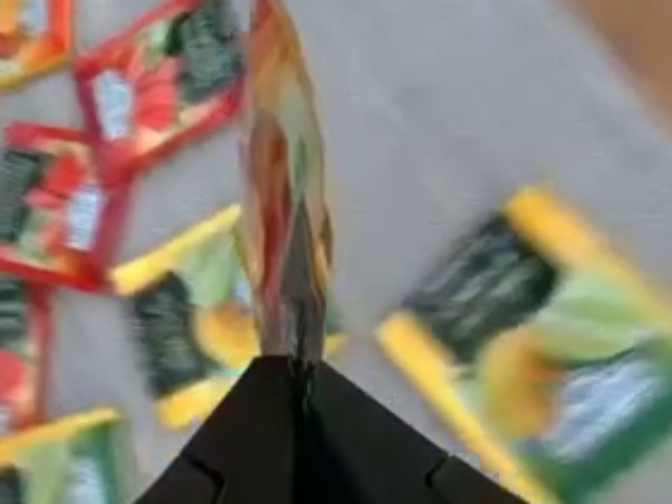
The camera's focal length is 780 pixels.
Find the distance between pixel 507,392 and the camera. 9.1 in.
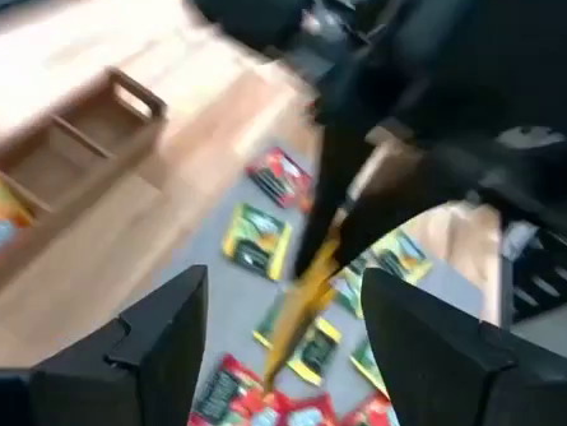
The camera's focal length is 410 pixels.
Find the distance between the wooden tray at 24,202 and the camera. 12.2 in.
